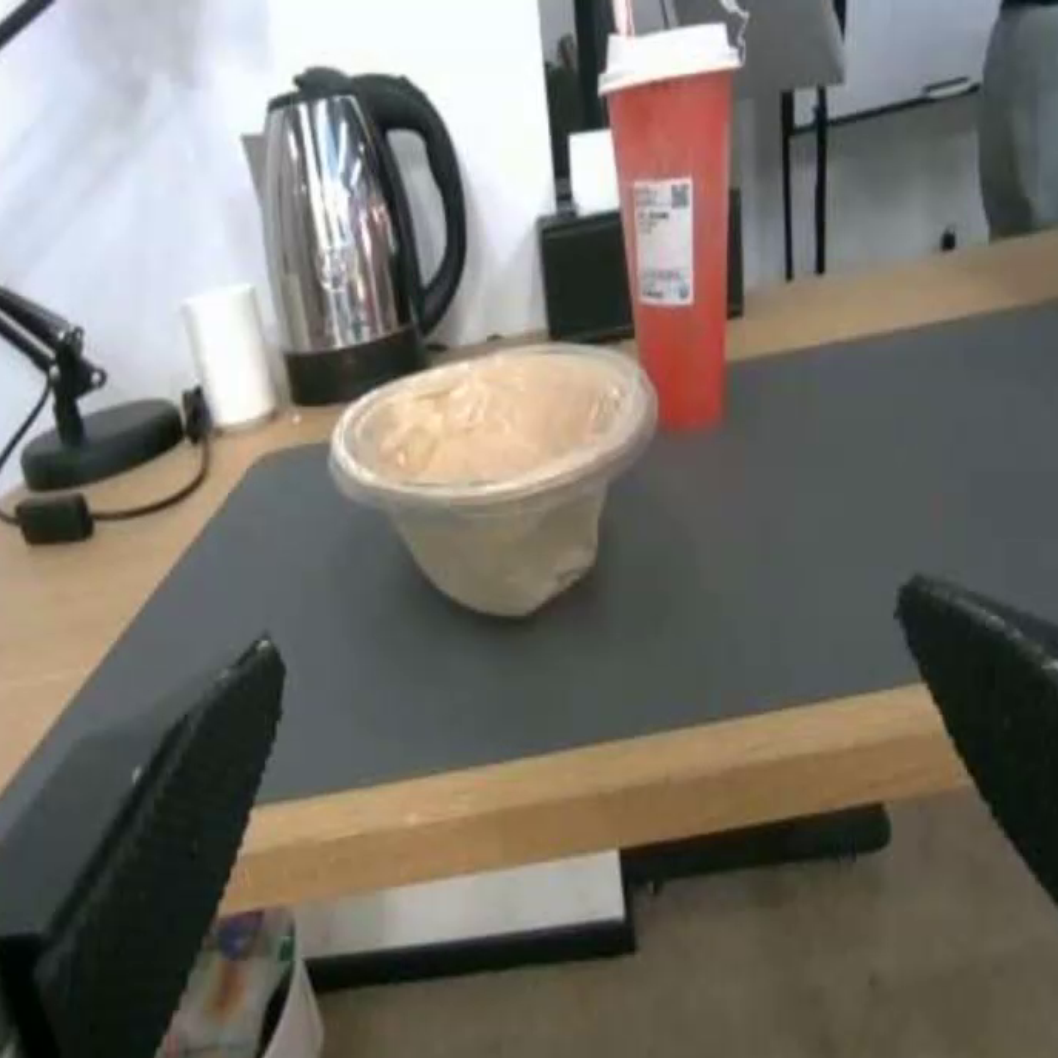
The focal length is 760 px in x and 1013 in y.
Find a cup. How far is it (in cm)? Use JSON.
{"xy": [224, 321], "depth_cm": 71.1}
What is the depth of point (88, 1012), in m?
0.071
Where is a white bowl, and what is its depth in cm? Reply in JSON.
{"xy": [510, 421], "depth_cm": 45.1}
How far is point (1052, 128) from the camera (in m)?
1.159
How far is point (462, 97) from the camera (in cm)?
82.4
